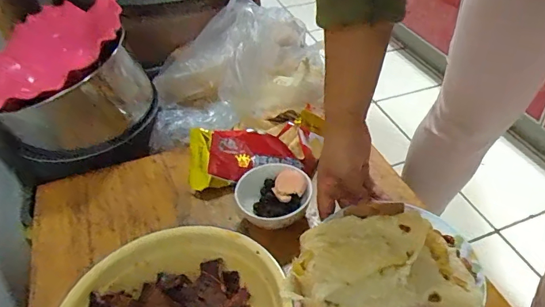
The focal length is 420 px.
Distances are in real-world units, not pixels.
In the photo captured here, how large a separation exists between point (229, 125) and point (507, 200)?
863 mm

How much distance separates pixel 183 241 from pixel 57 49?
0.401 metres

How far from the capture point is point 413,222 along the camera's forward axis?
439mm

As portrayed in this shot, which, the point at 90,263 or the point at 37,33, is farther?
the point at 37,33

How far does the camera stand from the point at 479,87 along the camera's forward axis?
604 millimetres

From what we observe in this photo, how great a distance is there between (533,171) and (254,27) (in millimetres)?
928

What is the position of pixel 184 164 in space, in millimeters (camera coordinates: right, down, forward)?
(-134, 17, 671)

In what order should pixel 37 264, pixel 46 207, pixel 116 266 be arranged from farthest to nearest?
pixel 46 207 → pixel 37 264 → pixel 116 266

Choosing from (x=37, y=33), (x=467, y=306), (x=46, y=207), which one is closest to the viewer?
(x=467, y=306)

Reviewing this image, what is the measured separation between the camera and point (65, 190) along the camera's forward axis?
646 millimetres

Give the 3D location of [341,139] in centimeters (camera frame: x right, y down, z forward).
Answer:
(8.4, -1.7, 50.3)

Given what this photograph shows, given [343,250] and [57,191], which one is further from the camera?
[57,191]

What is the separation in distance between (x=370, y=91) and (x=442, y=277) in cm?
22.5

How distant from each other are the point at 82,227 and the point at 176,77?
0.363m

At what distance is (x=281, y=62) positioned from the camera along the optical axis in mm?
836

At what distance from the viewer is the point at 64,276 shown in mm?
537

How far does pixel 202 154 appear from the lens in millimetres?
604

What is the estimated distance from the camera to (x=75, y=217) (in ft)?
1.973

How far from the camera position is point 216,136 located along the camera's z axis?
23.88 inches

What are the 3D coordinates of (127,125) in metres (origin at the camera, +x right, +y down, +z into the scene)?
(-0.236, -0.047, 0.723)

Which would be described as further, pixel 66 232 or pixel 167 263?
pixel 66 232

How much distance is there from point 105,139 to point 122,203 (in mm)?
144

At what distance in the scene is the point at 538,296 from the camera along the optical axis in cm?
64.7
